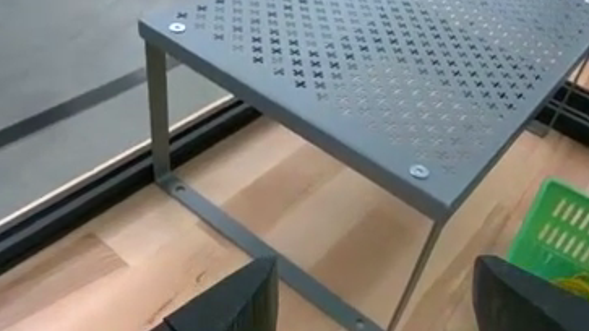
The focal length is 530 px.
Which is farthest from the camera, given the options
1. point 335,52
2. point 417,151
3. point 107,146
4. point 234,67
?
point 107,146

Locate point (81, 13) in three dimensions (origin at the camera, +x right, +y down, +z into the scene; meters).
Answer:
(-0.852, -0.610, 2.198)

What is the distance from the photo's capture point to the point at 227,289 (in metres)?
0.087

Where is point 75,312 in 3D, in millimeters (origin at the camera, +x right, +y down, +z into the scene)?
(-131, 89, 322)

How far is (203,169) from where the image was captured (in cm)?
42.3

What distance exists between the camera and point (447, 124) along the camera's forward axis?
276mm

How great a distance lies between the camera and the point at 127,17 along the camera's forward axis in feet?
7.246

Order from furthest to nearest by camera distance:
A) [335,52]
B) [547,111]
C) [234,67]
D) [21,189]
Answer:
1. [21,189]
2. [547,111]
3. [335,52]
4. [234,67]

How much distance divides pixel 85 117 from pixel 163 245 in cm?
152.0

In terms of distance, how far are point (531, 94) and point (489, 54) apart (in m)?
0.044

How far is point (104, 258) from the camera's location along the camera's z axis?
35.3cm

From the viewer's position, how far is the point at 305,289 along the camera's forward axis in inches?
13.68

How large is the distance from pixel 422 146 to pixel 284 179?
0.181 meters

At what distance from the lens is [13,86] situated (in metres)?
1.833

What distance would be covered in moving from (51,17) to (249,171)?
6.742 ft

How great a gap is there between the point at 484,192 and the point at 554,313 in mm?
384

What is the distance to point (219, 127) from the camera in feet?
1.458

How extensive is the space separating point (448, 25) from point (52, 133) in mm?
1575

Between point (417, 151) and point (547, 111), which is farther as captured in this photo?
point (547, 111)

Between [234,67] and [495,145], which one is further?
[234,67]

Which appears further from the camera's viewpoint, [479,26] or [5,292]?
[479,26]

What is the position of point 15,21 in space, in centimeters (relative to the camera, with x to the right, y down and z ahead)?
(-107.1, -55.2, 211.4)

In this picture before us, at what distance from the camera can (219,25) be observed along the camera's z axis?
0.324 m
